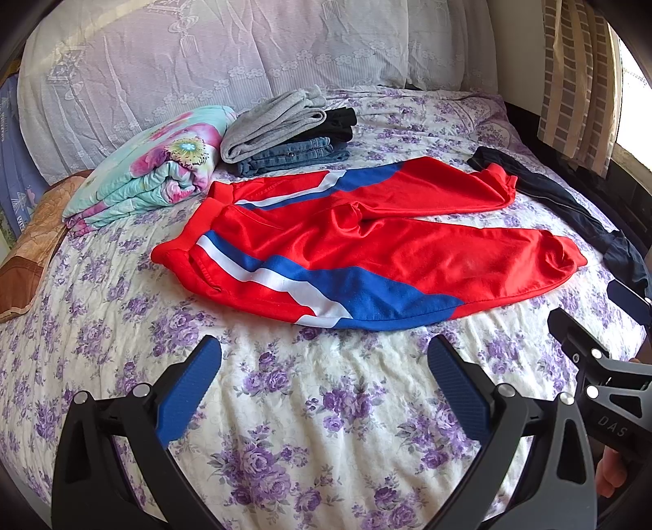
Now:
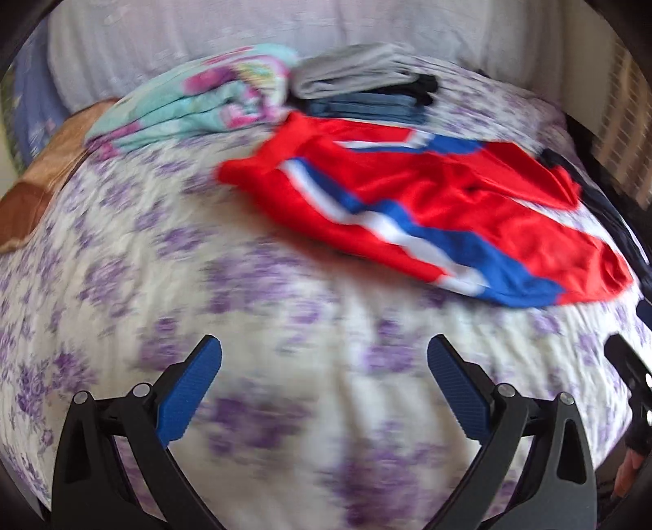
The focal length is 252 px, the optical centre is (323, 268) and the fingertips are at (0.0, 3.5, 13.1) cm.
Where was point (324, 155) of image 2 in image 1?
[229, 226]
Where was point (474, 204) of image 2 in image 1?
[363, 238]
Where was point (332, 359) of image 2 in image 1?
[225, 382]
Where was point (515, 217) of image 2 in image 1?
[416, 237]
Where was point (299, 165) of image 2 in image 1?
[211, 238]
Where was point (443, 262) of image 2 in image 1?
[318, 301]
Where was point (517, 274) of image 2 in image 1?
[400, 298]
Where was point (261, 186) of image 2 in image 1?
[178, 266]
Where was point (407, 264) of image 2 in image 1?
[275, 313]
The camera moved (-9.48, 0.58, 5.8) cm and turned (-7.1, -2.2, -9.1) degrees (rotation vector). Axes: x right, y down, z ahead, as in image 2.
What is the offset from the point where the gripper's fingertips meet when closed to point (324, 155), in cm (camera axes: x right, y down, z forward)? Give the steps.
In image 1: (229, 226)
Lens distortion: too large to triangulate
Depth ≈ 23.7 cm
Right of the camera ≈ 0.1 cm
Down from the camera ≈ -11.4 cm
From the fingertips = (right, down, depth) − fingertips = (0.1, -11.4, 23.7) − (0.0, 3.5, 13.1) = (0.1, -14.9, 10.6) cm
Between the fingers? no
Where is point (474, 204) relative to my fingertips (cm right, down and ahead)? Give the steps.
In image 1: (363, 238)
Lens distortion: too large to triangulate
Depth ≈ 23.9 cm
Right of the camera ≈ 17.0 cm
Down from the camera ≈ -7.1 cm
From the fingertips = (right, down, depth) − fingertips = (17.0, -7.1, 23.9) − (0.0, 3.5, 13.1) = (17.0, -10.6, 10.8) cm
Between the fingers? no
